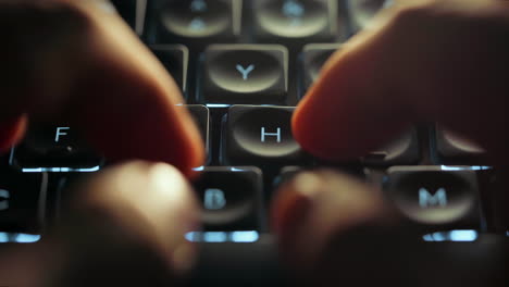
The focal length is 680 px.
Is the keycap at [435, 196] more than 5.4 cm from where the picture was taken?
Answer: Yes.
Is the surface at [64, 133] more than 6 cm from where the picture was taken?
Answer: Yes.
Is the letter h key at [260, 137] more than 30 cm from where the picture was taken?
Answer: No.
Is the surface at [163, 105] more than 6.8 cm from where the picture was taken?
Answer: Yes.
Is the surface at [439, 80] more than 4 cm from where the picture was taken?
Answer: Yes.
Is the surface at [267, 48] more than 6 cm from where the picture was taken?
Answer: Yes.
